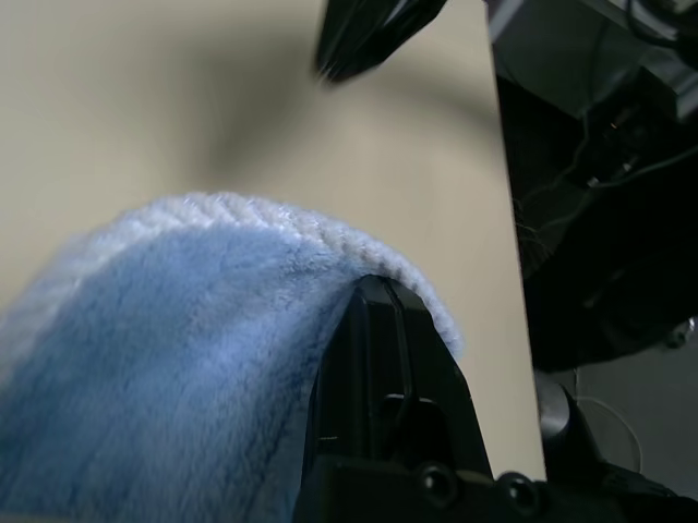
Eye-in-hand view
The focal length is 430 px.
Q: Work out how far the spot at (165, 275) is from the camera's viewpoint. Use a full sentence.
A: In this image, the depth of the spot at (165, 275) is roughly 13.4 cm.
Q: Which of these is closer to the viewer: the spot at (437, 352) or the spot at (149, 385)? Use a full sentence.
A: Comparing how far the spot at (437, 352) and the spot at (149, 385) are from the camera, the nearer is the spot at (437, 352).
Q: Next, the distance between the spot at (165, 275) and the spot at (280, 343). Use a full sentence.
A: Between the spot at (165, 275) and the spot at (280, 343), the distance is 4.2 cm.
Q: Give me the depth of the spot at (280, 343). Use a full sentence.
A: Looking through the camera, the spot at (280, 343) is about 13.6 cm away.
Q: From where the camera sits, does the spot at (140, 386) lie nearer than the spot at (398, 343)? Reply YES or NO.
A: NO
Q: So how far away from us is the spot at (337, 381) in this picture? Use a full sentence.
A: In camera coordinates, the spot at (337, 381) has a depth of 8.9 cm.
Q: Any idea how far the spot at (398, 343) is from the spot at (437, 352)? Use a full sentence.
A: A straight line from the spot at (398, 343) to the spot at (437, 352) would be 0.9 cm long.
